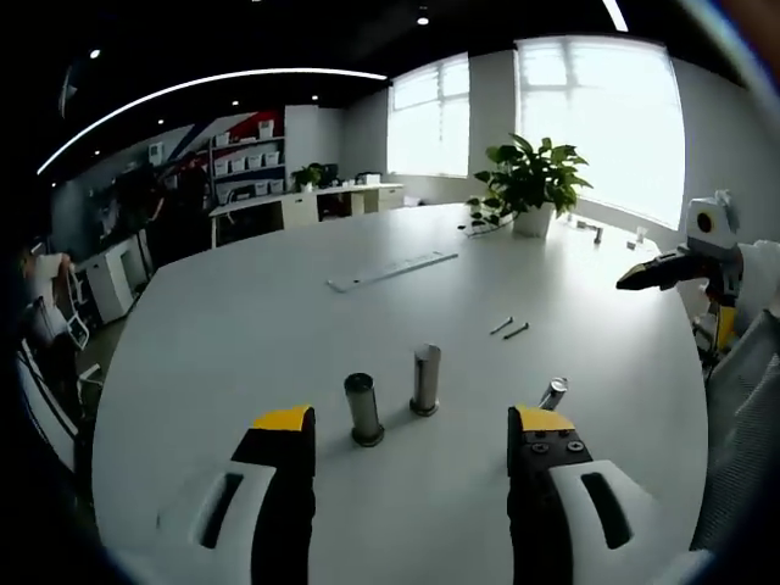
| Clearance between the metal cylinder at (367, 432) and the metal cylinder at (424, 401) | 33 millimeters |
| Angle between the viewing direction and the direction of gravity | 63° |
